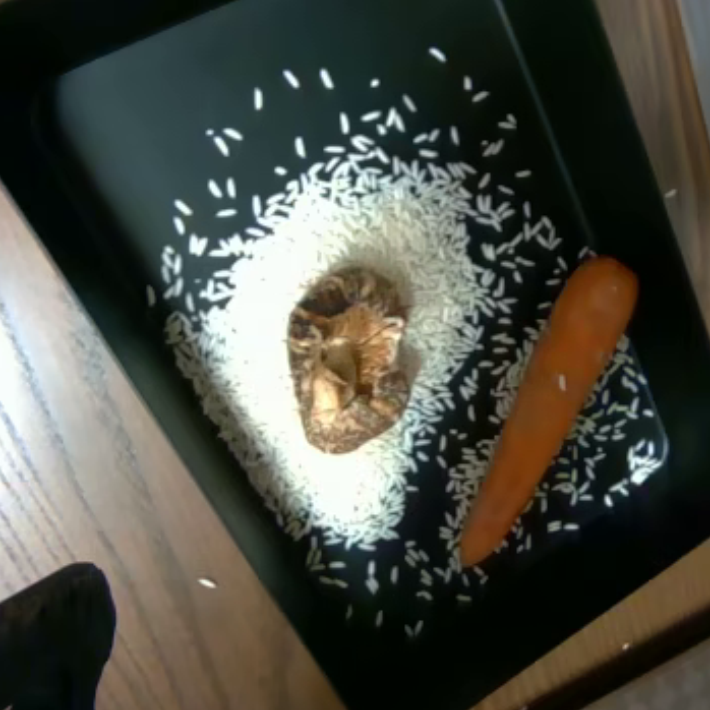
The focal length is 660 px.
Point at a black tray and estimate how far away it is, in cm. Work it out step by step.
Location: (527, 37)
Edge pixels: (152, 408), (623, 102)
Size in the image = sqrt((623 - 152)^2 + (408 - 102)^2) = 562 px
True size ≈ 19.4 cm
Depth = focal length * true size / size in the image = 660 * 19.4 / 562 = 22.8 cm
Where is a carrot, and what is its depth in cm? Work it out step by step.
Location: (599, 298)
Edge pixels: (461, 561), (618, 262)
Size in the image = sqrt((618 - 461)^2 + (561 - 262)^2) = 338 px
True size ≈ 13.5 cm
Depth = focal length * true size / size in the image = 660 * 13.5 / 338 = 26.4 cm
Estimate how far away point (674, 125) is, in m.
0.280
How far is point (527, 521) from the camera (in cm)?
29.0
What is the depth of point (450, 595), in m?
0.284
